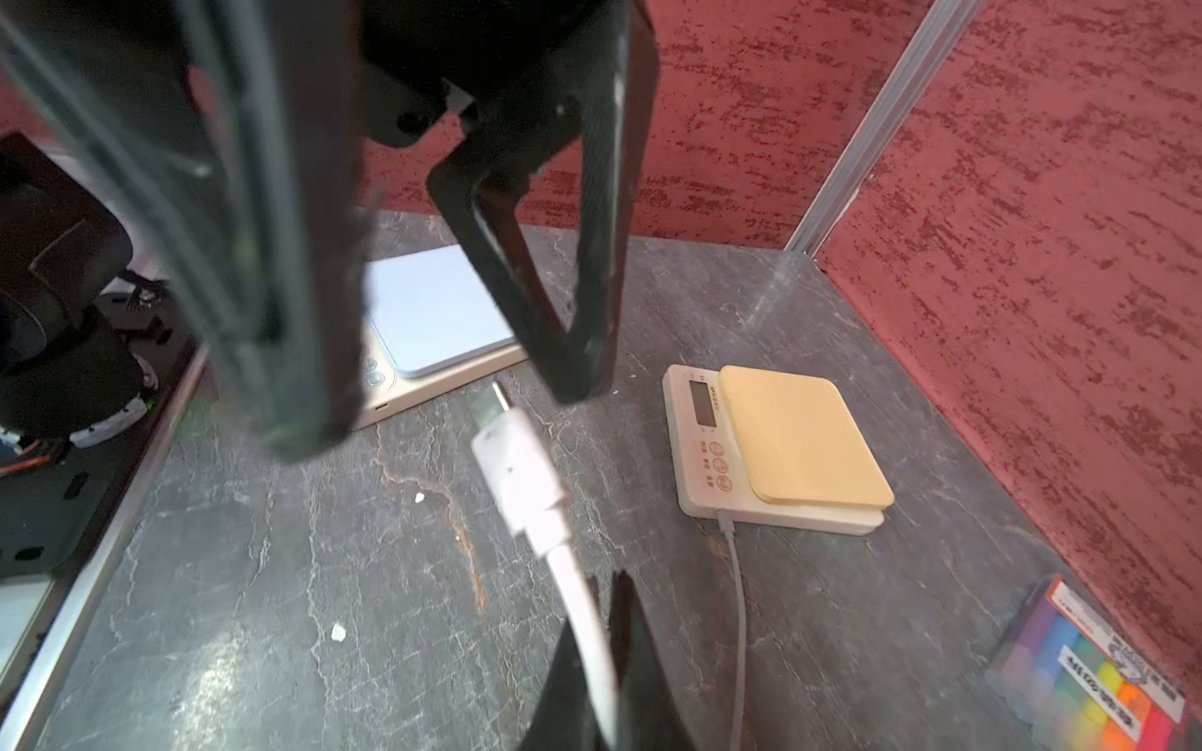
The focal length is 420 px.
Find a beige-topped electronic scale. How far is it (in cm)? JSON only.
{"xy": [774, 460], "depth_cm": 33.8}
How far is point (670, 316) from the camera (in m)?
0.482
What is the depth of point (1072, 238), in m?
0.405
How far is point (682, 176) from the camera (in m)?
0.587
